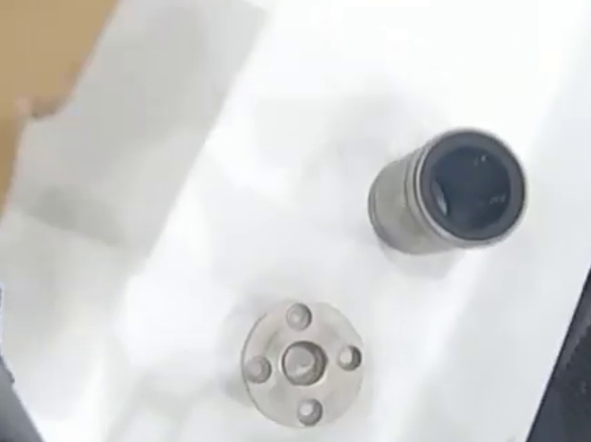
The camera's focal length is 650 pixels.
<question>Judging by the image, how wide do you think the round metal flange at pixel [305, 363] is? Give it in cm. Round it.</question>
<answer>approx. 6 centimeters</answer>
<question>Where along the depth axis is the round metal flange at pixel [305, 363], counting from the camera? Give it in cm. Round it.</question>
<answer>approx. 30 centimeters</answer>
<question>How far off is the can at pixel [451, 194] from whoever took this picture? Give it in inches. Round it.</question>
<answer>approx. 11 inches</answer>
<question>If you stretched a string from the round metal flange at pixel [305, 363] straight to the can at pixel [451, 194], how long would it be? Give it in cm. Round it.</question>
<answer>approx. 10 centimeters</answer>
